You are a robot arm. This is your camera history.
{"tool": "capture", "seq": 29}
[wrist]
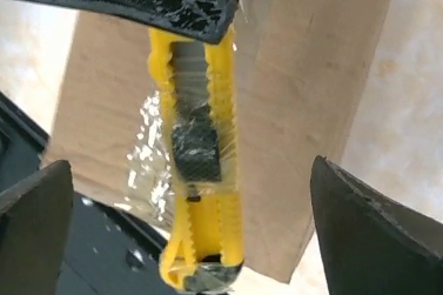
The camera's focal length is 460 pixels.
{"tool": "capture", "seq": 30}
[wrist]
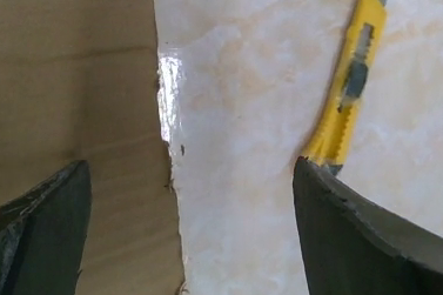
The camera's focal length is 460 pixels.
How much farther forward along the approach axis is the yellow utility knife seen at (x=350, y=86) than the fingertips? About 12.2 centimeters.
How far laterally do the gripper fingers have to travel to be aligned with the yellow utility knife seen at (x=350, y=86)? Right by 9.8 centimeters.
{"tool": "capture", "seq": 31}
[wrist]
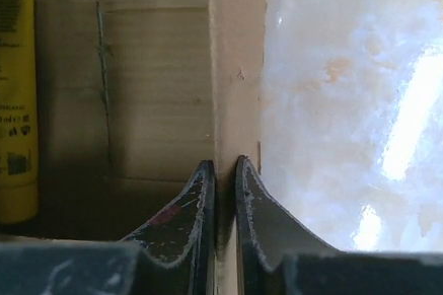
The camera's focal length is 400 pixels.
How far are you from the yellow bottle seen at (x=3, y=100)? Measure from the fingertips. About 10.6 centimeters.
